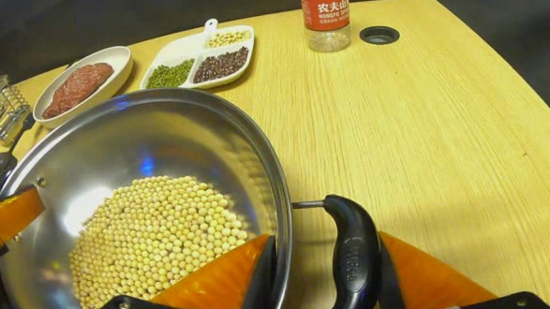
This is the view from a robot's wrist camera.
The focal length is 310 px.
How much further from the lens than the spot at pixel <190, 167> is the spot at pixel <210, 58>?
Behind the spot at pixel <190, 167>, at a greater camera distance, sits the spot at pixel <210, 58>, by 14.8 cm.
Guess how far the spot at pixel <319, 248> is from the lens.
The spot at pixel <319, 248> appears at a camera distance of 19.7 cm.
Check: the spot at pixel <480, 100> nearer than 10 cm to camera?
no
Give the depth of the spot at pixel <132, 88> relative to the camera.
In camera coordinates, the spot at pixel <132, 88> has a depth of 41.3 cm.
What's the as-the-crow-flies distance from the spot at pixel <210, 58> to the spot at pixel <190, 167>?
Measured point to point, the spot at pixel <210, 58> and the spot at pixel <190, 167> are 22.1 cm apart.
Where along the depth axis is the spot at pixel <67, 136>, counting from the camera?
The estimated depth of the spot at pixel <67, 136> from the camera is 24.0 cm.
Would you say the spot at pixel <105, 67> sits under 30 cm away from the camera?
no
